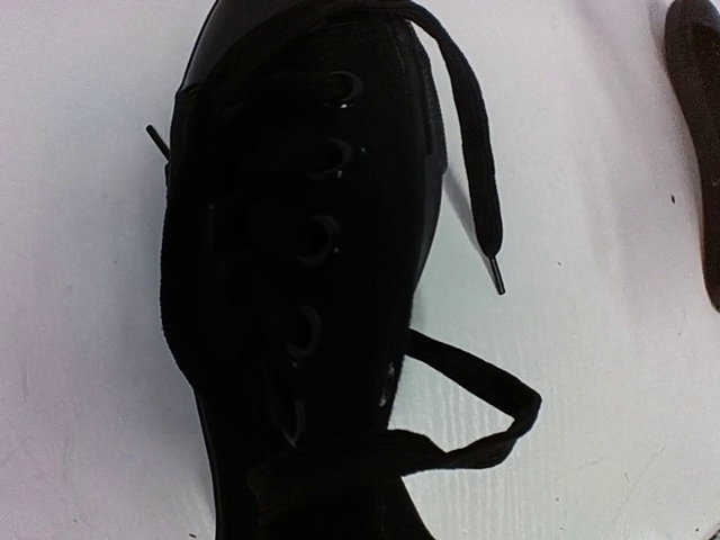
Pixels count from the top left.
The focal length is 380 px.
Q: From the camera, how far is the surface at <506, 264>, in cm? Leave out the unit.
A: 15.6
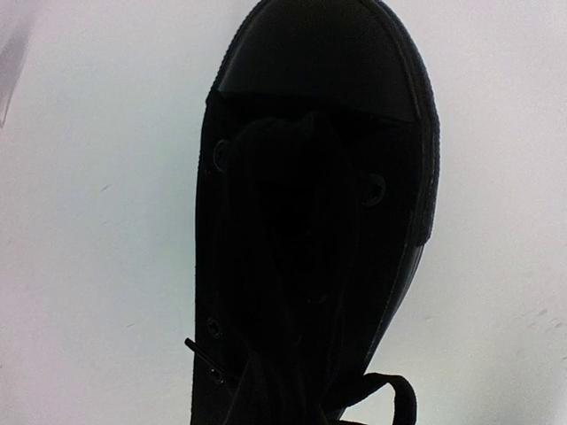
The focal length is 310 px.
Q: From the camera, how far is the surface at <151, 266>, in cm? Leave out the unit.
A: 18.9
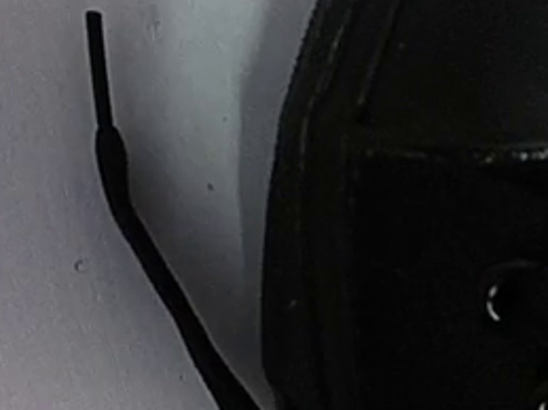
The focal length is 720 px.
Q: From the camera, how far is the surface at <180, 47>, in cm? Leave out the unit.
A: 11.3
